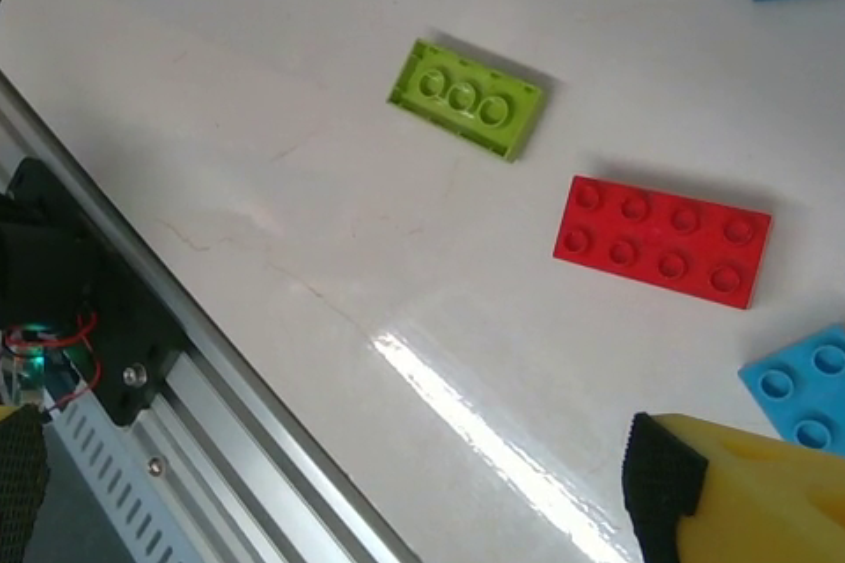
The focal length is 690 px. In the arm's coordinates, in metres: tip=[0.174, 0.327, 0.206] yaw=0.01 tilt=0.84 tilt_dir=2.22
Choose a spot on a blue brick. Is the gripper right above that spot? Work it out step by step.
Blue brick: at (831, 391)
Where the gripper would land: (629, 365)
Gap right in the picture: about 0.060 m
Gap up in the picture: about -0.005 m
Picture right, in the arm's axes = (cos(yaw), sin(yaw)) = (cos(0.01), sin(0.01)) = (1.000, 0.010)
Picture up, in the arm's axes = (-sin(yaw), cos(yaw)) = (-0.010, 1.000)
Move = gap right * picture right + gap up * picture up = 0.060 * (1.000, 0.010) + (-0.005) * (-0.010, 1.000) = (0.060, -0.004) m
Target = tip + move = (0.174, 0.327) + (0.060, -0.004) = (0.234, 0.323) m
Distance to move = sqrt(0.060^2 + (-0.004)^2) = 0.060 m
Lined up (within 0.02 m)? 0.060 >= 0.02, so no
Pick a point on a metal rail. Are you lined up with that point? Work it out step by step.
Metal rail: at (224, 424)
Where the gripper would land: (629, 365)
Gap right in the picture: about -0.200 m
Gap up in the picture: about -0.038 m
Picture right, in the arm's axes = (cos(yaw), sin(yaw)) = (cos(0.01), sin(0.01)) = (1.000, 0.010)
Picture up, in the arm's axes = (-sin(yaw), cos(yaw)) = (-0.010, 1.000)
Move = gap right * picture right + gap up * picture up = -0.200 * (1.000, 0.010) + (-0.038) * (-0.010, 1.000) = (-0.200, -0.040) m
Target = tip + move = (0.174, 0.327) + (-0.200, -0.040) = (-0.026, 0.287) m
Distance to move = sqrt((-0.200)^2 + (-0.040)^2) = 0.204 m
Lined up (within 0.02 m)? 0.204 >= 0.02, so no
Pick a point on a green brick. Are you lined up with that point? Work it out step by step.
Green brick: at (470, 99)
Where the gripper would land: (629, 365)
Gap right in the picture: about -0.054 m
Gap up in the picture: about 0.109 m
Picture right, in the arm's axes = (cos(yaw), sin(yaw)) = (cos(0.01), sin(0.01)) = (1.000, 0.010)
Picture up, in the arm's axes = (-sin(yaw), cos(yaw)) = (-0.010, 1.000)
Move = gap right * picture right + gap up * picture up = -0.054 * (1.000, 0.010) + 0.109 * (-0.010, 1.000) = (-0.055, 0.108) m
Target = tip + move = (0.174, 0.327) + (-0.055, 0.108) = (0.119, 0.435) m
Distance to move = sqrt((-0.055)^2 + 0.108^2) = 0.121 m
Lined up (within 0.02 m)? 0.121 >= 0.02, so no
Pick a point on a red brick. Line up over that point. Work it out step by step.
Red brick: at (664, 240)
Where the gripper would land: (629, 365)
Gap right in the picture: about 0.018 m
Gap up in the picture: about 0.043 m
Picture right, in the arm's axes = (cos(yaw), sin(yaw)) = (cos(0.01), sin(0.01)) = (1.000, 0.010)
Picture up, in the arm's axes = (-sin(yaw), cos(yaw)) = (-0.010, 1.000)
Move = gap right * picture right + gap up * picture up = 0.018 * (1.000, 0.010) + 0.043 * (-0.010, 1.000) = (0.018, 0.043) m
Target = tip + move = (0.174, 0.327) + (0.018, 0.043) = (0.192, 0.370) m
Distance to move = sqrt(0.018^2 + 0.043^2) = 0.047 m
Lined up before the move (within 0.02 m)? 0.047 >= 0.02, so no
